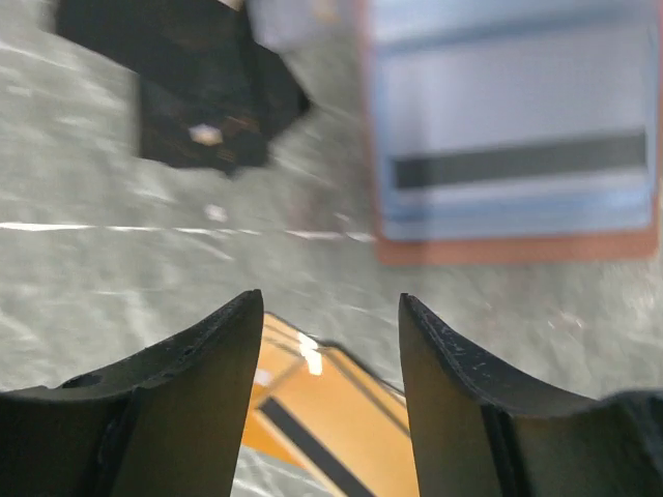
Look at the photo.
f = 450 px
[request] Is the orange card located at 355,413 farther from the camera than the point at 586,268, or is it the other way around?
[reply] The orange card located at 355,413.
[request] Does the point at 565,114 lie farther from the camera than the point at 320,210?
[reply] No.
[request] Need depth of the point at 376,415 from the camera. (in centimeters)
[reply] 20.5 cm.
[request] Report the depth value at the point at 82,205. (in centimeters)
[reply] 23.5 cm.
